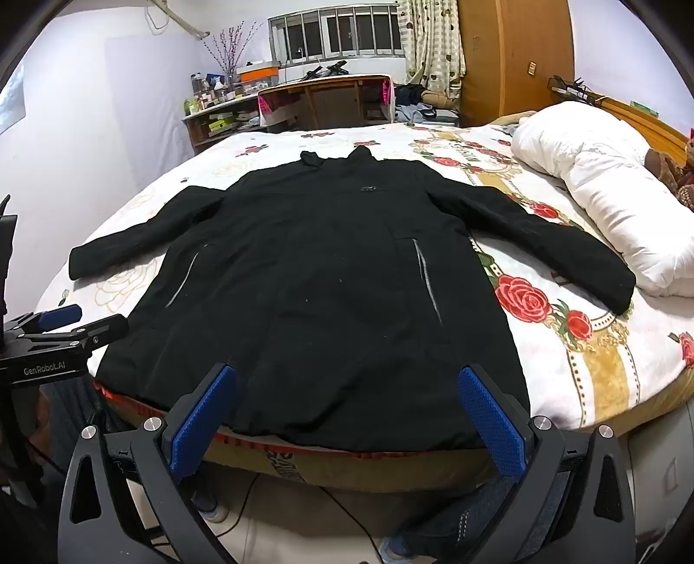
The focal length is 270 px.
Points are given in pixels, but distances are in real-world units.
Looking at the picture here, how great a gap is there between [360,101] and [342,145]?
918 millimetres

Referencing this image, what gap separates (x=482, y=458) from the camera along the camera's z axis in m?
0.188

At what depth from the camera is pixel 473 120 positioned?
145.8 centimetres

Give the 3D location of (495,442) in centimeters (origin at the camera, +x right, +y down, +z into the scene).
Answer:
(5.1, 5.2, 7.0)

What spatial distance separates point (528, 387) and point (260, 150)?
1.203 m

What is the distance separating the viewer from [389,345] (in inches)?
9.39

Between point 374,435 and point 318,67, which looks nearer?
point 374,435

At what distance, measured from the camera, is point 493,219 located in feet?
1.238

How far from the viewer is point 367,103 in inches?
62.21

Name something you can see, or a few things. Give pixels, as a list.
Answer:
- window (338, 32)
- floral sheet (577, 347)

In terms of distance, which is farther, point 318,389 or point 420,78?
point 420,78

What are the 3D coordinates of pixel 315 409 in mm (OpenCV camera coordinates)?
(-24, 96, 201)

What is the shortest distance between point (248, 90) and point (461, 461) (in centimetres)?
243.5

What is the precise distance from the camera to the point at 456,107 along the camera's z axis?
1598mm

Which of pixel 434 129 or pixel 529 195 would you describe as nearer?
pixel 529 195

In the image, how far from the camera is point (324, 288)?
302 mm

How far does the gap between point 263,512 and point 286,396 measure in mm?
440

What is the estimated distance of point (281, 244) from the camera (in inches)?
15.21
